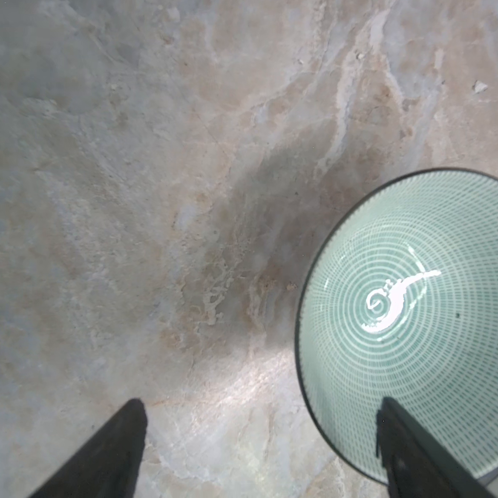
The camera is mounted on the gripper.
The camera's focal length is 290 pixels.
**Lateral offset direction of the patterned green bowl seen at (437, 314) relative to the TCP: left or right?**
Right.

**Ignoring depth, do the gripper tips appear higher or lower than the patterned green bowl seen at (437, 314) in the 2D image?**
Lower.

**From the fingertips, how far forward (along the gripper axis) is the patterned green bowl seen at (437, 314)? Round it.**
0.05 m.

